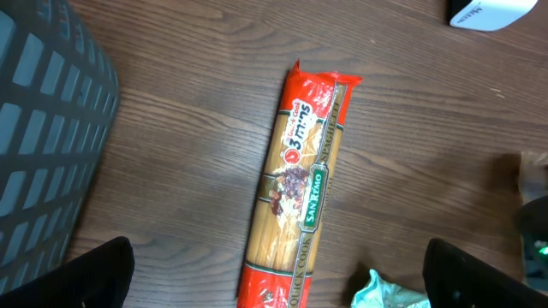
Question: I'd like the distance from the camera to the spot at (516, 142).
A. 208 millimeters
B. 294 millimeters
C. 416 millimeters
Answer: C.

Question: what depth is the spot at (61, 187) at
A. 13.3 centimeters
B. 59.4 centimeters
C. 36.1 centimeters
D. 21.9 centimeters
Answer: D.

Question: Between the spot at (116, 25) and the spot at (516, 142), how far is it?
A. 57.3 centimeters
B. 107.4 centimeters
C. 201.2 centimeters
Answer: A.

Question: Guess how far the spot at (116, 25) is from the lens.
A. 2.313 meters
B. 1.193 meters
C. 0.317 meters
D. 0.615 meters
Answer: C.

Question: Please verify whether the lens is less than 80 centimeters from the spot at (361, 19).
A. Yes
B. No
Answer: A.

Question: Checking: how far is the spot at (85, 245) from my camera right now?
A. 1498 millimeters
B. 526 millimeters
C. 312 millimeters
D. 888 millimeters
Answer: C.

